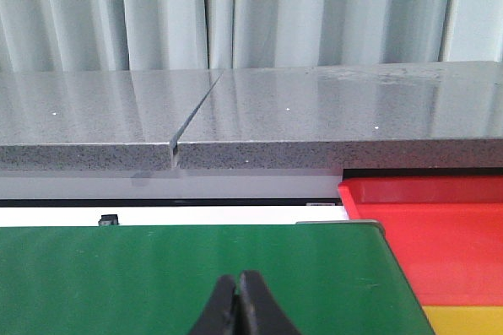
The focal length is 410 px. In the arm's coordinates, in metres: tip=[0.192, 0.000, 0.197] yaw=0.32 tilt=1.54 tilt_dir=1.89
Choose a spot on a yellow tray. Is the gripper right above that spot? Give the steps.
Yellow tray: pixel (472, 332)
Going straight down, the gripper lands: below the image
Gap right in the image ≈ 0.179 m
Gap up in the image ≈ 0.172 m
Image right, in the arm's axes = (cos(yaw), sin(yaw)) = (cos(0.32), sin(0.32)) = (0.949, 0.315)
Image up, in the arm's axes = (-sin(yaw), cos(yaw)) = (-0.315, 0.949)
Move = gap right × image right + gap up × image up = 0.179 × (0.949, 0.315) + 0.172 × (-0.315, 0.949) = (0.116, 0.220) m
New position = tip + move = (0.192, 0.000) + (0.116, 0.220) = (0.308, 0.220) m
Distance to move = √(0.116² + 0.220²) = 0.249 m
Lined up (within 0.02 m)? 0.249 ≥ 0.02, so no
